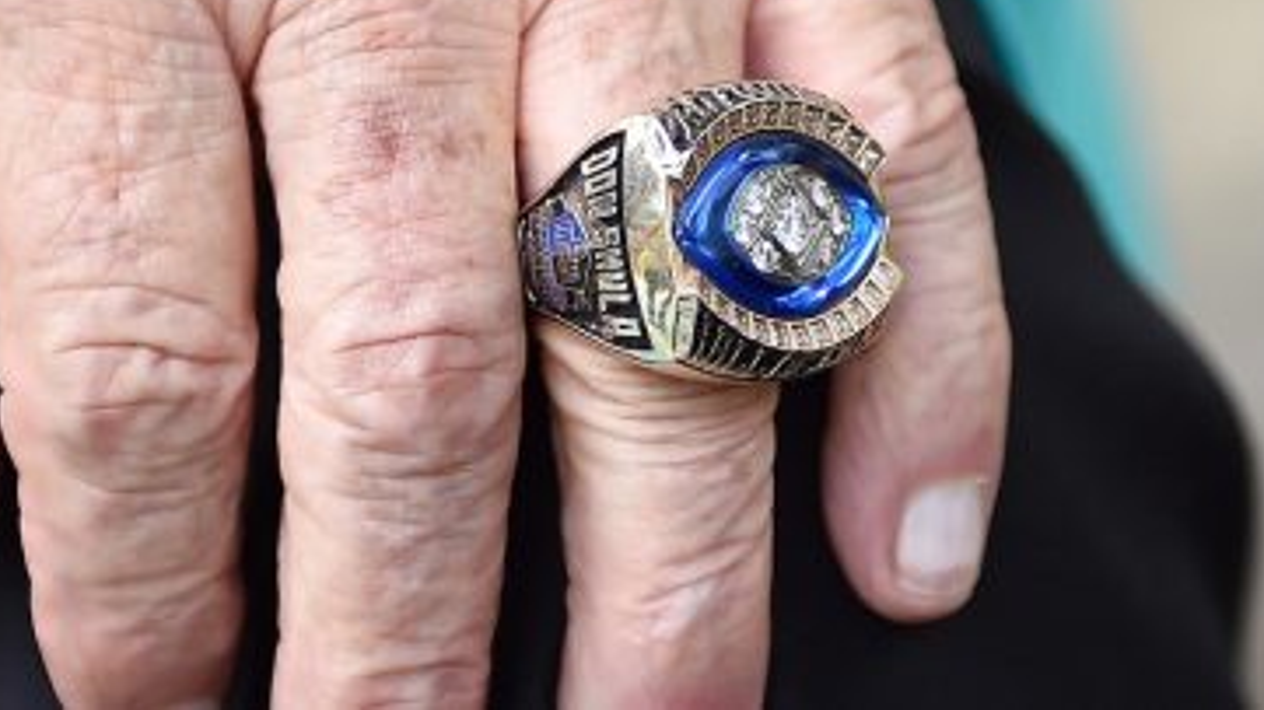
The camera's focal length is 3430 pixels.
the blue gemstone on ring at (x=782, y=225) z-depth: 27 centimeters
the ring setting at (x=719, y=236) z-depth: 26 centimeters
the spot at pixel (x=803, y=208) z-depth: 27 centimeters
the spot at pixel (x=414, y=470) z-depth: 27 centimeters
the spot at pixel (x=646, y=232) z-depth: 26 centimeters
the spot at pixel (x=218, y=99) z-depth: 28 centimeters
